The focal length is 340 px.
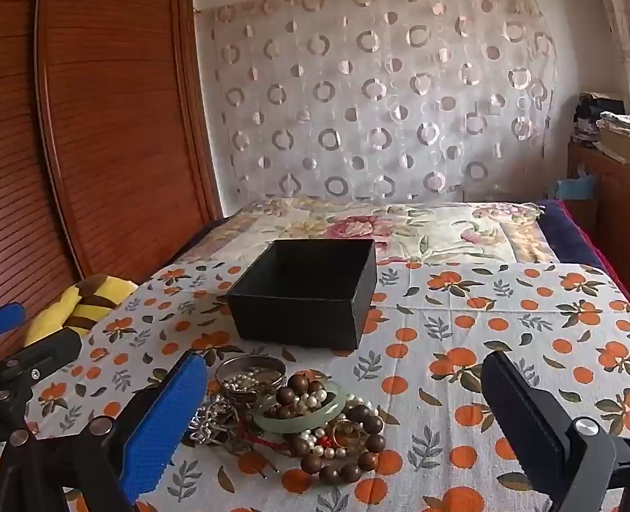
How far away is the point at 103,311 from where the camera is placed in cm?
59.1

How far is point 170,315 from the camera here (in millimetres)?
406

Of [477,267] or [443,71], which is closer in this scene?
[477,267]

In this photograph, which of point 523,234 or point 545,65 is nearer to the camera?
point 523,234

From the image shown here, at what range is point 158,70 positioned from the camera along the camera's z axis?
3.575ft

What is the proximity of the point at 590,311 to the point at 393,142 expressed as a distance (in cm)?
192.3

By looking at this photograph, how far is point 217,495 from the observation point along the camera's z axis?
18.3 cm

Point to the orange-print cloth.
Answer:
[455, 385]

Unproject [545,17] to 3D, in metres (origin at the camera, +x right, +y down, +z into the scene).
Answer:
(1.400, -1.525, 1.343)

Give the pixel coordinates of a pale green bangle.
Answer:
(299,415)

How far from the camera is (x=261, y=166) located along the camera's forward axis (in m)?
2.319

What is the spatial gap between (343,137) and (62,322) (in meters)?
1.928

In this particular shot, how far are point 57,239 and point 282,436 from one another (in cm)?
92.0

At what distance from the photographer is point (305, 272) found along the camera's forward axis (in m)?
0.416

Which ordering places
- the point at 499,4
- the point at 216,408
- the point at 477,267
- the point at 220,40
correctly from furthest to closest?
the point at 220,40
the point at 499,4
the point at 477,267
the point at 216,408

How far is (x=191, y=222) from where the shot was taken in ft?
4.547

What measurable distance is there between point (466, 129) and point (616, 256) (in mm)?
1175

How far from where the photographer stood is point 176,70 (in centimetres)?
118.1

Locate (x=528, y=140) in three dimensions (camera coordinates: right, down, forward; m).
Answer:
(1.322, -0.741, 1.720)
